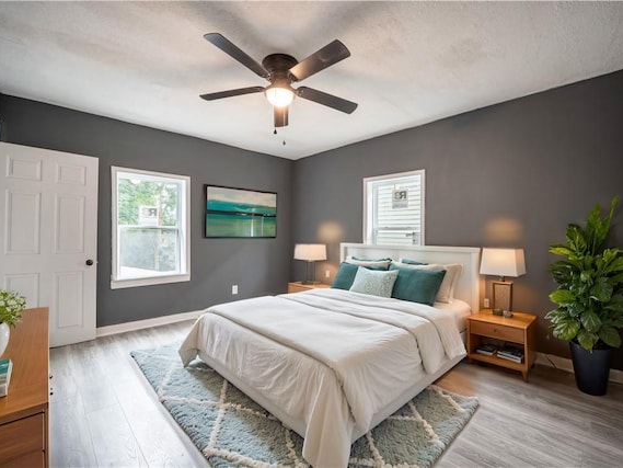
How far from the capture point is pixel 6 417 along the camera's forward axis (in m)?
0.93

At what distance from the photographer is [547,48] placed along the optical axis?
231cm

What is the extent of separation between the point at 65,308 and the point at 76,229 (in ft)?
2.85

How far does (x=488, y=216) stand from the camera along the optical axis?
3.35 meters

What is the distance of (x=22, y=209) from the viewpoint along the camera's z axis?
10.2ft

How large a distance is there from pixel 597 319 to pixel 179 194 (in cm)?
474

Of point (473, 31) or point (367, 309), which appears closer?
point (473, 31)

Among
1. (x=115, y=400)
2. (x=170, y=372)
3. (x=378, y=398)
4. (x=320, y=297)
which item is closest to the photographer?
(x=378, y=398)

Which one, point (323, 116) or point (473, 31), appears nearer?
point (473, 31)

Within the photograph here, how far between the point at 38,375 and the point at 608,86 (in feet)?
14.1

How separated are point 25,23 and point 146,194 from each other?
227 centimetres

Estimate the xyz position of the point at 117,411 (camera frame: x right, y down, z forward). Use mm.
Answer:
(-1387, 1270, 2198)

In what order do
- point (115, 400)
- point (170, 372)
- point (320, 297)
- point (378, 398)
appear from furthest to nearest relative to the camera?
point (320, 297) → point (170, 372) → point (115, 400) → point (378, 398)

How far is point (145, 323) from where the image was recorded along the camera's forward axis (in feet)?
13.2

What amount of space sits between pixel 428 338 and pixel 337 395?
105 centimetres

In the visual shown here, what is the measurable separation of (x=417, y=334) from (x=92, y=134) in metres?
4.15

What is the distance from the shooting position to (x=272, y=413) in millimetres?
2102

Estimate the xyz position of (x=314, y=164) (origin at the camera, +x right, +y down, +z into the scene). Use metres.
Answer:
(0.06, -1.20, 5.36)

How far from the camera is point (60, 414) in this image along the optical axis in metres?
2.14

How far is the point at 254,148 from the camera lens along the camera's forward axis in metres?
5.03

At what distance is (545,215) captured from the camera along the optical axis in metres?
2.97

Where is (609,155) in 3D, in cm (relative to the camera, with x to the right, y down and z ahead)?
(258, -68, 265)
